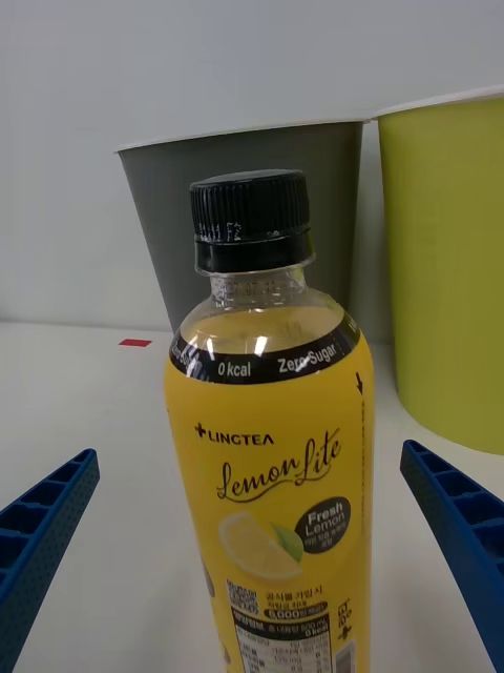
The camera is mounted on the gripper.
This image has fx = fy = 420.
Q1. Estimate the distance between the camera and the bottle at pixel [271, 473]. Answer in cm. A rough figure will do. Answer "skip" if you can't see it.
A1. about 10 cm

